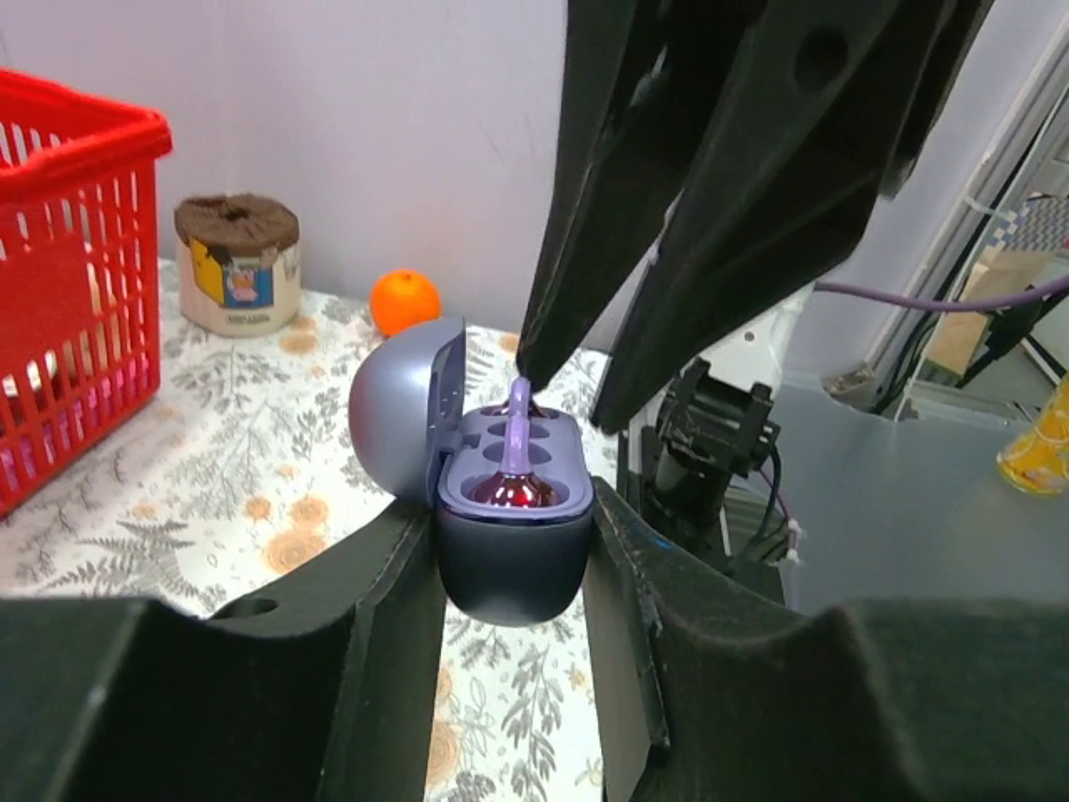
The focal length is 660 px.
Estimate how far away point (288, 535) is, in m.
0.489
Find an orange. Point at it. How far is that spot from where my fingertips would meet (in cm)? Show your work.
Where the fingertips would meet: at (515, 486), depth ≈ 14.9 cm
Orange: at (405, 301), depth ≈ 68.8 cm
Ahead = object depth − fingertip depth = 68.8 − 14.9 = 53.9 cm
Right of the fingertips ≈ -12.1 cm
Down from the fingertips ≈ -12.8 cm
Distance = √(ahead² + right² + down²) = √(53.9² + (-12.1)² + (-12.8)²) = 56.7 cm
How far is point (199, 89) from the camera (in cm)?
70.3
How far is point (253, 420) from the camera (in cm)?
58.5
